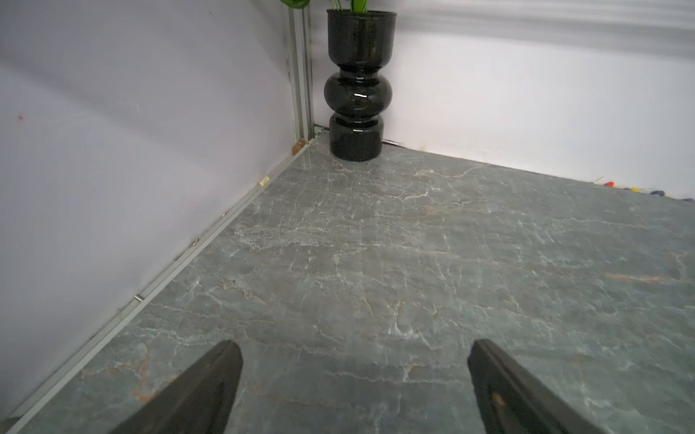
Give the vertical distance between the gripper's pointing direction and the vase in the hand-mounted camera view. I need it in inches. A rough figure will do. Approximately 3 inches up.
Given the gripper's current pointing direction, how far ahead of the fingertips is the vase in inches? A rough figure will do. Estimated 12 inches.
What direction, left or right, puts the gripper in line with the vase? Going by the photo, right.
